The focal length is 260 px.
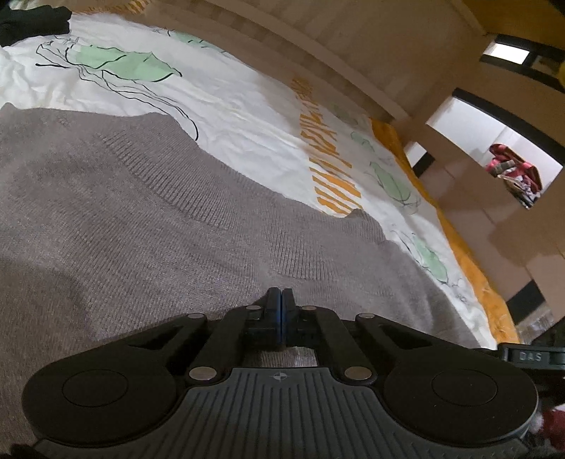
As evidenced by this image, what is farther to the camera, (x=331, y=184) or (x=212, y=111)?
(x=331, y=184)

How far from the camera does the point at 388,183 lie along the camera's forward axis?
0.587 m

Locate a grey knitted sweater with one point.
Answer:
(148, 219)

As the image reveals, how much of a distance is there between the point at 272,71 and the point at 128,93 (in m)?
0.744

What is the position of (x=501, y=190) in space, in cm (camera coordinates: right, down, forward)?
(71.3, -14.8, 60.9)

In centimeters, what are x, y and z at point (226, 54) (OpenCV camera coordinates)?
(-16.5, -56.3, 65.8)

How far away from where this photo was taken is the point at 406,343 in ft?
0.254

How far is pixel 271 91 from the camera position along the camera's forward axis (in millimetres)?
601

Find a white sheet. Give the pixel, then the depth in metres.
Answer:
(247, 117), 0.395 metres

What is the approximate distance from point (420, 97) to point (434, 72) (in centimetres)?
17.9

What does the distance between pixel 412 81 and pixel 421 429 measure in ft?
4.754

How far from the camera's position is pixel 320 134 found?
54.1 centimetres

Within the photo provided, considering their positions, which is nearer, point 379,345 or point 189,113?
point 379,345

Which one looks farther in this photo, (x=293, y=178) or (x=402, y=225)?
(x=402, y=225)

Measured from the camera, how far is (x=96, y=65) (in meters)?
0.253

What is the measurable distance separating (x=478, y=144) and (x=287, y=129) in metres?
1.503

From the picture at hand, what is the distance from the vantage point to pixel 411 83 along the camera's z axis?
41.03 inches

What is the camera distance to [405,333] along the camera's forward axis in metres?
0.080

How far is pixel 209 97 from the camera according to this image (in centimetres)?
37.1
